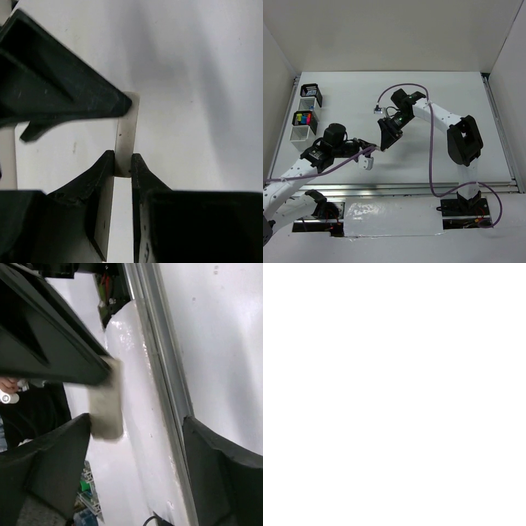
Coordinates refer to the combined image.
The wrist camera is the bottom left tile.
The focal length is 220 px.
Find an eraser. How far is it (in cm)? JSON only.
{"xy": [106, 403], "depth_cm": 13.5}
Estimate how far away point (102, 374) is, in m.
0.12
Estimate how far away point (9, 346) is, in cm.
12.0
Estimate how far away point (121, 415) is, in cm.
14.0
